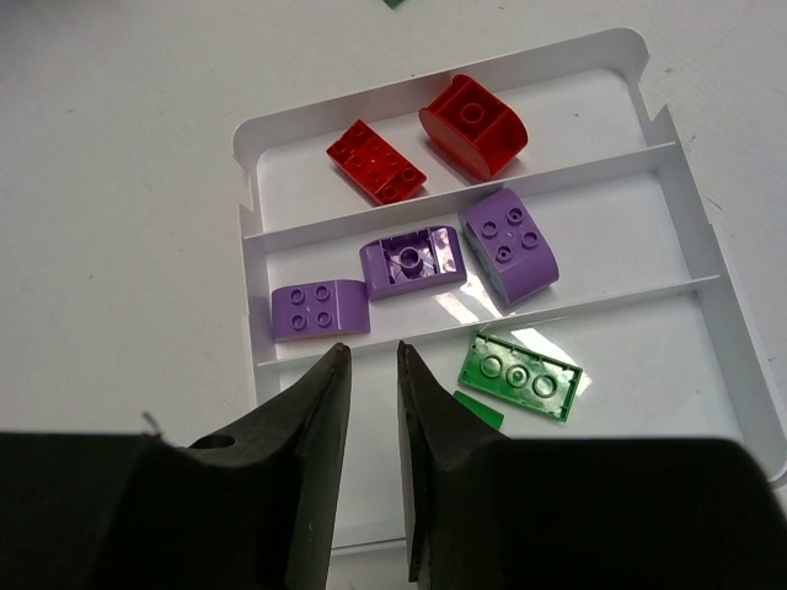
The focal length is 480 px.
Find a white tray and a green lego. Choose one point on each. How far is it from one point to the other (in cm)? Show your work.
White tray: at (643, 307), depth ≈ 28.5 cm
Green lego: at (501, 369), depth ≈ 27.9 cm
Offset in the image plane ≈ 9.4 cm
Depth offset = 28.5 - 27.9 = 0.6 cm
Straight-line distance = √(offset in the image plane² + depth offset²) = √(9.4² + 0.6²) = 9.4 cm
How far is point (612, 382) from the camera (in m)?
0.28
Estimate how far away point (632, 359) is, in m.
0.28
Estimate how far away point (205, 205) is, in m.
0.35
